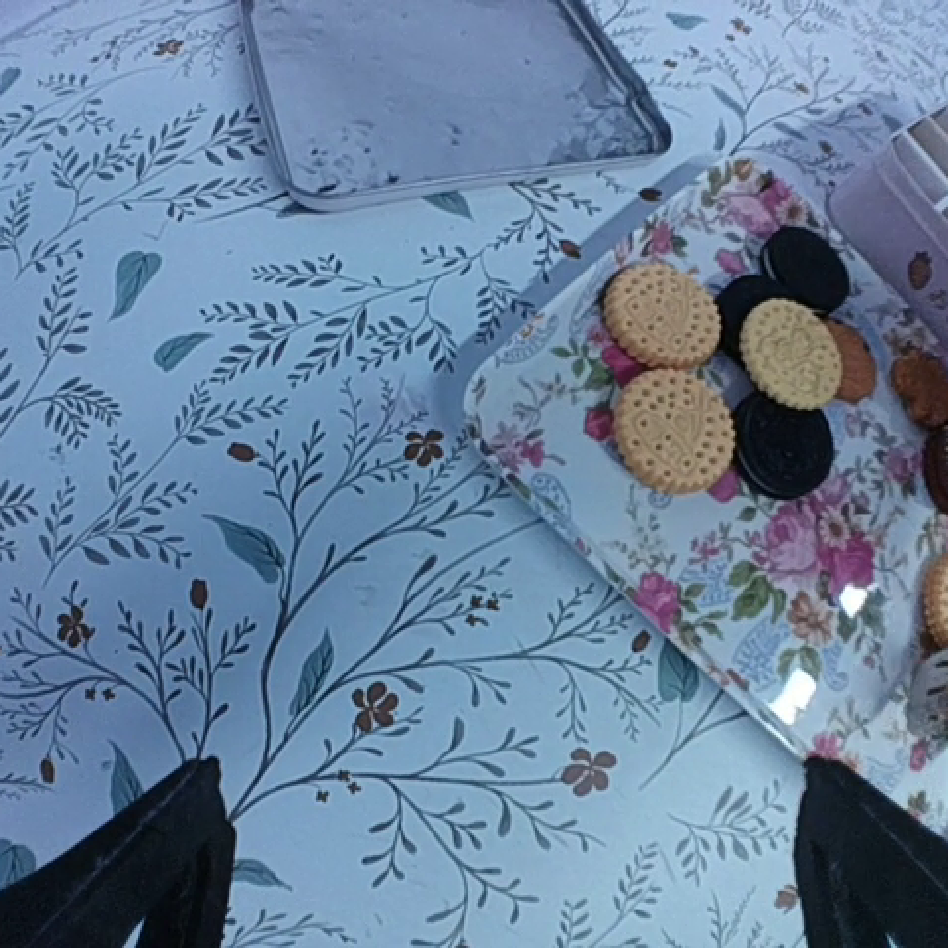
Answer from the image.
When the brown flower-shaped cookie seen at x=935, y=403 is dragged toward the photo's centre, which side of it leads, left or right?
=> left
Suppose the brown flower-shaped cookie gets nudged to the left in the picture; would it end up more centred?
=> yes
